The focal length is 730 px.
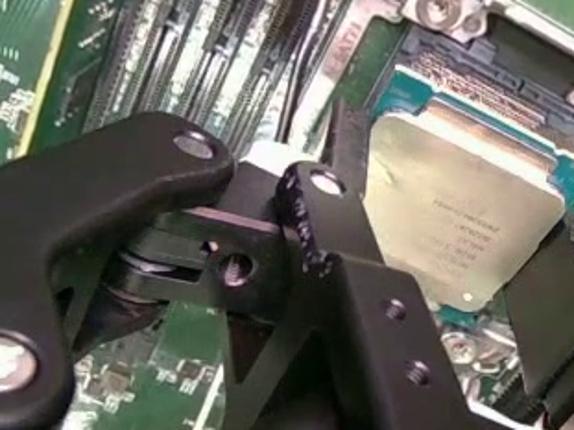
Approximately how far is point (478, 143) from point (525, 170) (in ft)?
0.035

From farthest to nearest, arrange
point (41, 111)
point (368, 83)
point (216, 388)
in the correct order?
point (216, 388), point (368, 83), point (41, 111)

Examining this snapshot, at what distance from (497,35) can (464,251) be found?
0.045 m

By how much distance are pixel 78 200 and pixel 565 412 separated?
0.268 ft

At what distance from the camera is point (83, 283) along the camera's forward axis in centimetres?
9.3

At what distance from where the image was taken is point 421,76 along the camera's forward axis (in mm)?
133

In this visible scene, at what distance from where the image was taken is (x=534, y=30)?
5.38 inches

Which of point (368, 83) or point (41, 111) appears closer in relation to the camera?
point (41, 111)

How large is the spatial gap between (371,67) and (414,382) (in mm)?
90

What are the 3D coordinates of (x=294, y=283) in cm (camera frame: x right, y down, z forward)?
(0.1, 0.9, 9.9)

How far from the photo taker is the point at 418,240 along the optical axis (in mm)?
151

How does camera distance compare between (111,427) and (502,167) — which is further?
(111,427)

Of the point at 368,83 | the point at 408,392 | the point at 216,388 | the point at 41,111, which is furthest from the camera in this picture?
the point at 216,388

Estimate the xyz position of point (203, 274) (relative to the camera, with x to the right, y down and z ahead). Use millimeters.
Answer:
(-11, 8, 105)

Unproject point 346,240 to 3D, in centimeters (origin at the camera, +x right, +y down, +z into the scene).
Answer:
(0.8, 0.4, 9.9)

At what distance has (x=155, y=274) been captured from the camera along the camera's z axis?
0.336 ft

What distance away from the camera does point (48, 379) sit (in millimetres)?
65

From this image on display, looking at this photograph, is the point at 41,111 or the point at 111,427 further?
the point at 111,427

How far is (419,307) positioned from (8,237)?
45 mm

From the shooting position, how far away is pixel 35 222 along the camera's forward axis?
81 millimetres

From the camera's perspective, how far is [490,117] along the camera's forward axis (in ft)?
0.447

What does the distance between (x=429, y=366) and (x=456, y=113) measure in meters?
0.070

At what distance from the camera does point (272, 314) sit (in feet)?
0.357
